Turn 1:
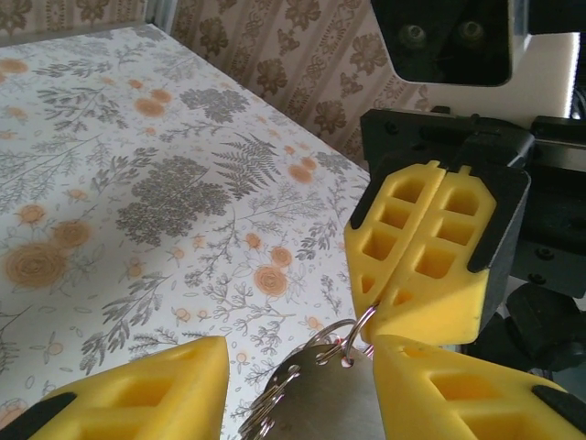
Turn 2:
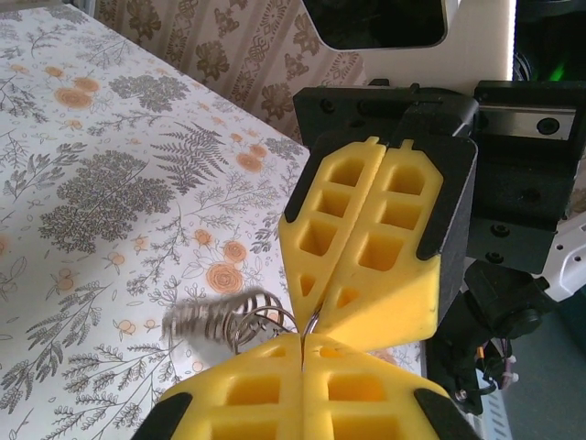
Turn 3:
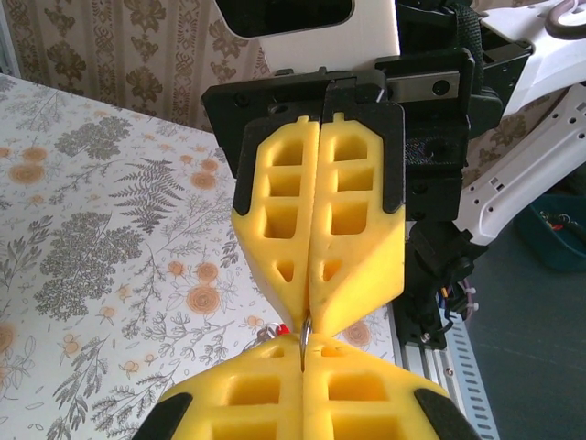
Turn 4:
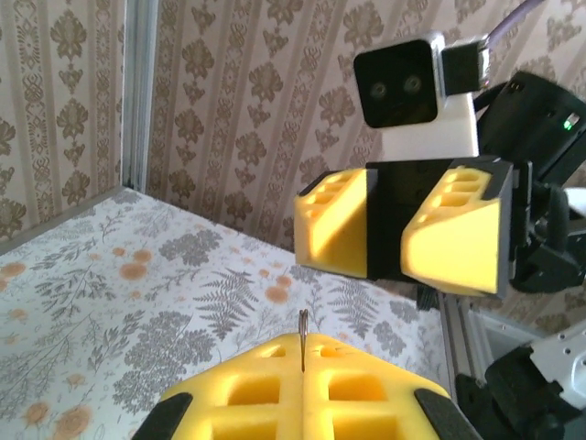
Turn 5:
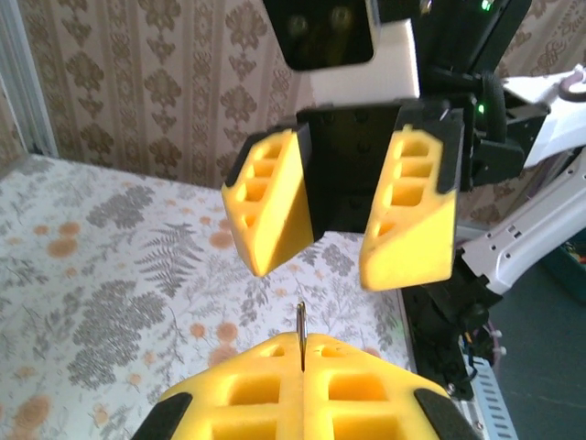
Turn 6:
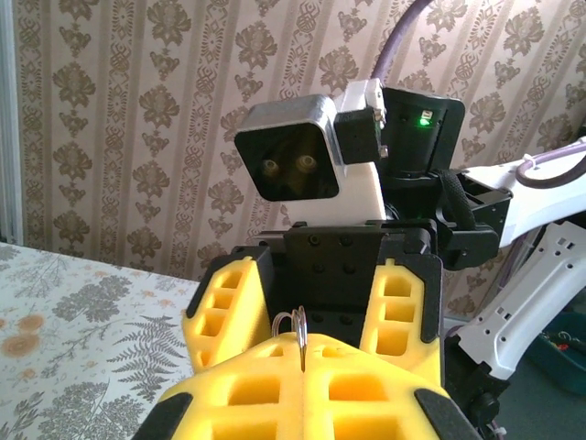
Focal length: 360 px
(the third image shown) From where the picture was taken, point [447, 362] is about forty-eight centimetres away.
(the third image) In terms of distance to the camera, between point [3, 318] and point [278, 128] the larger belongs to point [3, 318].
